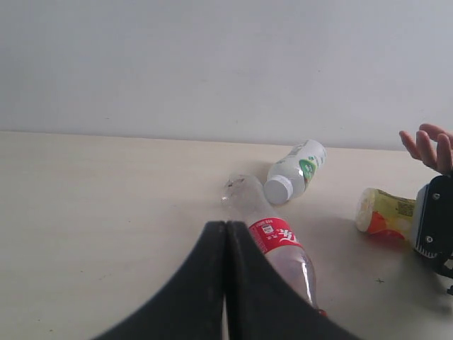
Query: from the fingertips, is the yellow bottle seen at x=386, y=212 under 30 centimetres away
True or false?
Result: false
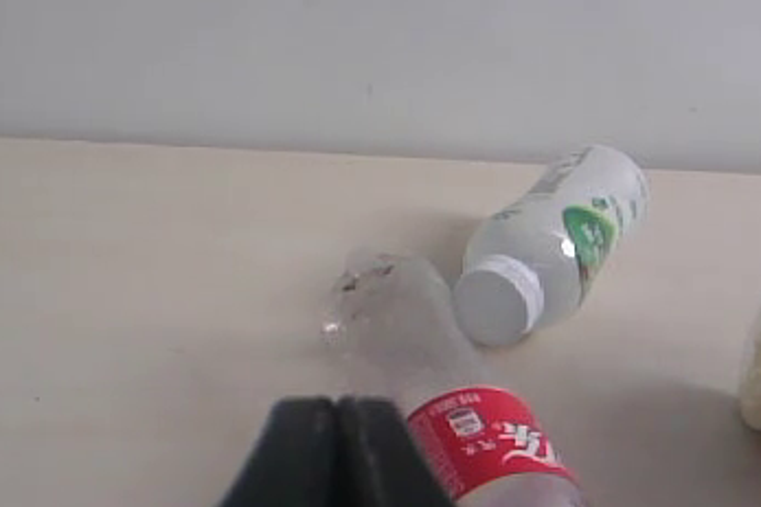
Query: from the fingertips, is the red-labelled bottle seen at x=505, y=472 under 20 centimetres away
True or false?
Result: false
